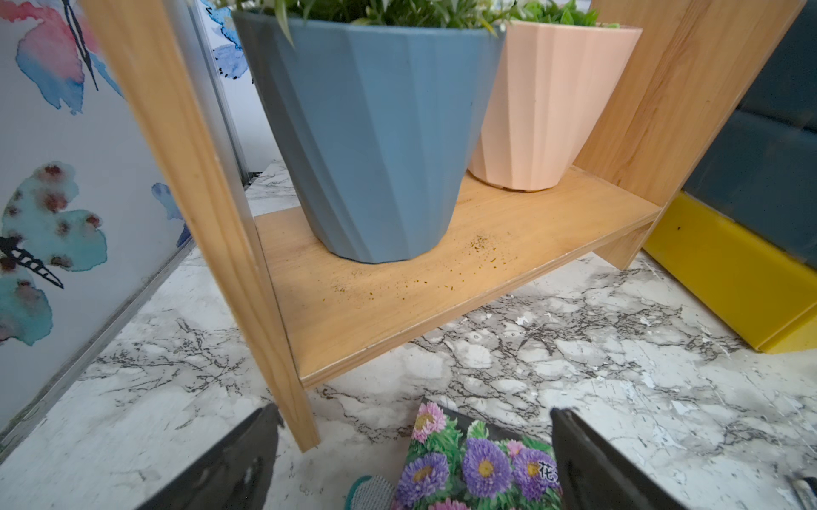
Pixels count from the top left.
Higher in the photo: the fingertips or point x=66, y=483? The fingertips.
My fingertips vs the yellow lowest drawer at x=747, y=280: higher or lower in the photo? Lower.
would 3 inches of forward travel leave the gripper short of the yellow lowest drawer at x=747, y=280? Yes.
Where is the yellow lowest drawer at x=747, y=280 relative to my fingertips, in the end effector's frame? Right 11.4 inches, down 1.5 inches and forward 5.9 inches.
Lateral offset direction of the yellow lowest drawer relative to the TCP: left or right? right
